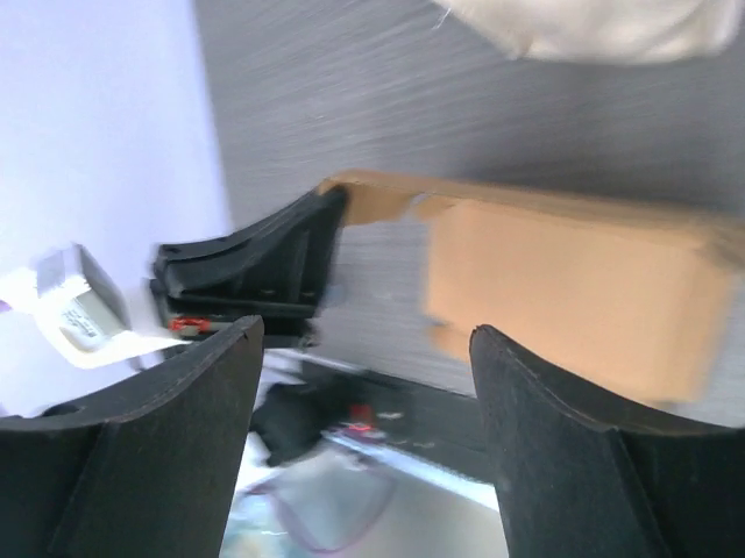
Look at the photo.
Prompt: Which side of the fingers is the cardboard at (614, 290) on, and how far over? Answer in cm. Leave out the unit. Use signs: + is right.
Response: +19.5

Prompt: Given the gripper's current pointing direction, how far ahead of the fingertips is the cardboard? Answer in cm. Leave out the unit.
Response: 14.6

